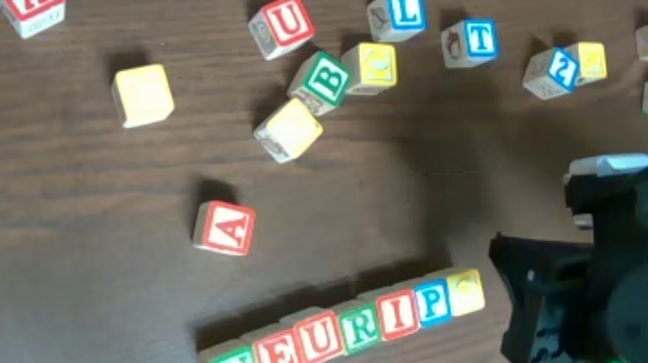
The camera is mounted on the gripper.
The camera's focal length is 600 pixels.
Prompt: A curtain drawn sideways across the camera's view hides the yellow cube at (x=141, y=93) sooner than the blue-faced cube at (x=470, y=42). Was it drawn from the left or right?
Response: Left

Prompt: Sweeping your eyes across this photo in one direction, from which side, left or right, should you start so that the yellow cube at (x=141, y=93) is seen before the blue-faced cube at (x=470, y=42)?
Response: Left

